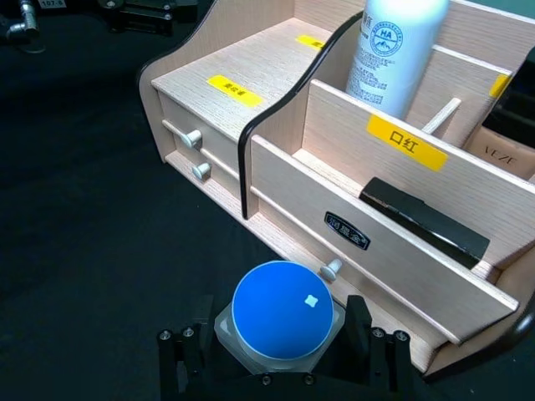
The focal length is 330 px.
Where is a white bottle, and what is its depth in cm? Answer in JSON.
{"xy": [399, 29], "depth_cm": 17.4}
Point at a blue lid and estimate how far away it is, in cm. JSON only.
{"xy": [281, 302], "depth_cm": 17.4}
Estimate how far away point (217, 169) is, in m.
0.270
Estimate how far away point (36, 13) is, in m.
0.253
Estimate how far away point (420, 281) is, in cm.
16.9
